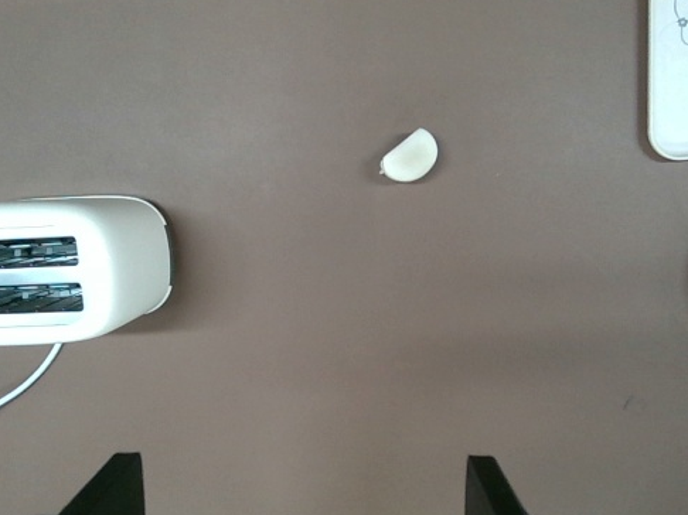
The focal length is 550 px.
Question: Report the depth value at the spot at (484, 420). In m, please. Tell me briefly.
Answer: Estimated at 0.653 meters.

Question: In the actual world, the spot at (156, 327) is how far from the spot at (327, 87) in m? Tell me briefly.
Answer: That's roughly 0.343 meters.

Question: What's the depth of the spot at (428, 457) in this frame in m? Tell me briefly.
Answer: It's 0.660 meters away.

Question: From where this photo was taken, how far away is the spot at (156, 327) in m? Tell me briefly.
Answer: I'd estimate 0.648 meters.

